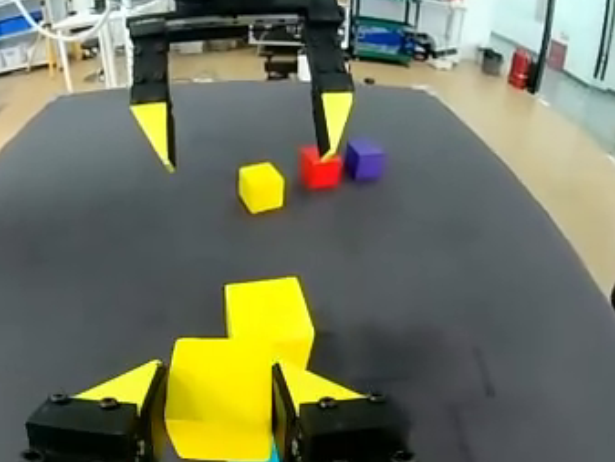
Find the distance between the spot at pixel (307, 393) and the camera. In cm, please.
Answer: 9.0
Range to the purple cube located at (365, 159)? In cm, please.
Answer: 38.3
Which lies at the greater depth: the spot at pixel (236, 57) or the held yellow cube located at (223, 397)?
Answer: spot at pixel (236, 57)
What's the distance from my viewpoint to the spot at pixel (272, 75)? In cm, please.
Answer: 291.2
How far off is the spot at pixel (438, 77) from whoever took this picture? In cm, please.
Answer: 354.3
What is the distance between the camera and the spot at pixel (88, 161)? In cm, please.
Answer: 38.2
